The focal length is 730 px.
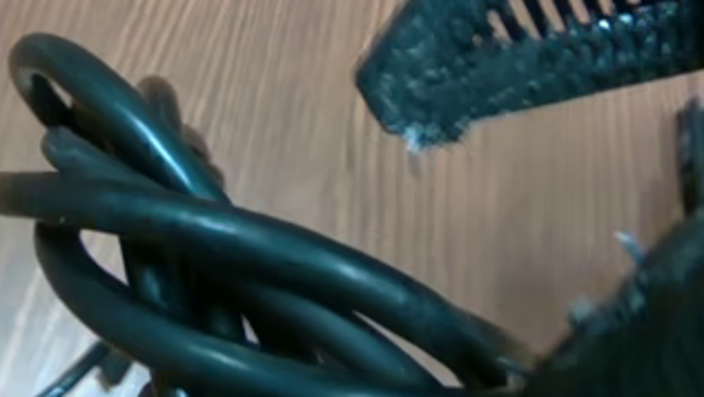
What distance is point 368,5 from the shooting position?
0.510 meters

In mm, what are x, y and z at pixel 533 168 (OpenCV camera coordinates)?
(109, -19, 473)

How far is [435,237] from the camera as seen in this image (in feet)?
1.456

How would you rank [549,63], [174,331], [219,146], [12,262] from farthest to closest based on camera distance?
[219,146]
[12,262]
[549,63]
[174,331]

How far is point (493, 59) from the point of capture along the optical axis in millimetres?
129

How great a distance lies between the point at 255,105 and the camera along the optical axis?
1.523ft

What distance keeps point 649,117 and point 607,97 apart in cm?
2.8

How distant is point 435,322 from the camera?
0.085 meters

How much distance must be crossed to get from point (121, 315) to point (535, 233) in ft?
1.317

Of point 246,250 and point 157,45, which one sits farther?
point 157,45

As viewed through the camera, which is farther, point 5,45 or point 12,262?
point 5,45

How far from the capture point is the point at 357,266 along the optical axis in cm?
8.2

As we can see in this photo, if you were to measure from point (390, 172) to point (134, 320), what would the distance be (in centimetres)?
38.6

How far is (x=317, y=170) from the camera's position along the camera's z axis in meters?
0.451

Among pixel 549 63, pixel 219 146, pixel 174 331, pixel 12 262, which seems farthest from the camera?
pixel 219 146

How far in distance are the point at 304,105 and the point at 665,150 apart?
22.7 cm

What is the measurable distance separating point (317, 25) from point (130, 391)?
0.882ft

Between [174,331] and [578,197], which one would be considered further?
[578,197]

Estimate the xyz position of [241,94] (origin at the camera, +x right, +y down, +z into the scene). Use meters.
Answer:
(-0.072, -0.068, 0.466)

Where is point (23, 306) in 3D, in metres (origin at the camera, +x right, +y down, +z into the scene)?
(-0.186, 0.062, 0.389)

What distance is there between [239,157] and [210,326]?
374 millimetres

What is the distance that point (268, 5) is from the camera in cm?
49.9

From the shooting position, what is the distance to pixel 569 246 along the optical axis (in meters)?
0.453
